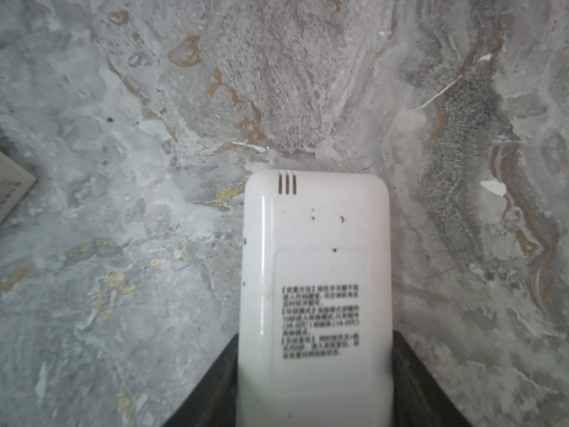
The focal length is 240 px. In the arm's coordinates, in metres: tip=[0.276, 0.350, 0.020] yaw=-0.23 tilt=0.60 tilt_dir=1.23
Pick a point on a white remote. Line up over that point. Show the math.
White remote: pixel (314, 228)
Spot straight below the gripper: (311, 345)
Error right in the picture ≈ -0.001 m
Error up in the picture ≈ 0.042 m
Picture right, in the arm's axes = (cos(yaw), sin(yaw)) = (cos(-0.23), sin(-0.23)) = (0.974, -0.228)
Picture up, in the arm's axes = (-sin(yaw), cos(yaw)) = (0.228, 0.974)
Move = error right × picture right + error up × picture up = -0.001 × (0.974, -0.228) + 0.042 × (0.228, 0.974) = (0.009, 0.041) m
Target = tip + move = (0.276, 0.350) + (0.009, 0.041) = (0.285, 0.391) m
Distance to move = √(0.009² + 0.041²) = 0.042 m
Lined up to begin with (within 0.02 m)? 0.042 ≥ 0.02, so no
